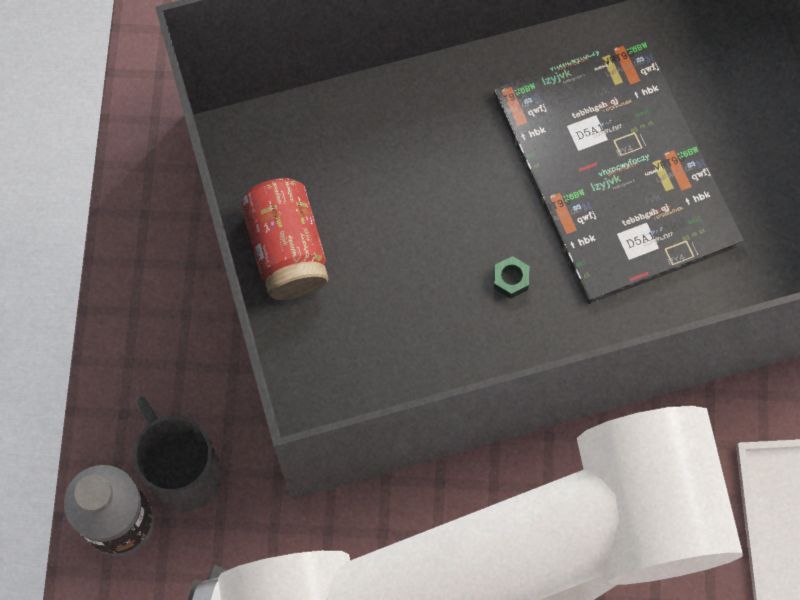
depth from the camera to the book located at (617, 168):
1.60 meters
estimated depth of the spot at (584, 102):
1.62 meters
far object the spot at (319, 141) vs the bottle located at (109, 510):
the spot at (319, 141)
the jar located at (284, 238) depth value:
1.53 meters
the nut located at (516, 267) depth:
1.57 meters
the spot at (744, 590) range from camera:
1.49 meters
